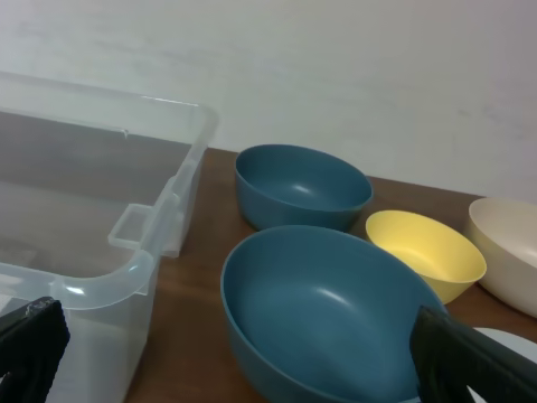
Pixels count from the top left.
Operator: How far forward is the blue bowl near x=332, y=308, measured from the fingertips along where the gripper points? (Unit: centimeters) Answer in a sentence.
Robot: The approach-axis offset between the TCP and the blue bowl near x=332, y=308 is 19.2 cm.
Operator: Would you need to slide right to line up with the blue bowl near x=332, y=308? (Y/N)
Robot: Y
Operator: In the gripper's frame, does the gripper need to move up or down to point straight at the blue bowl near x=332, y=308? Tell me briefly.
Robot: The gripper should go down.
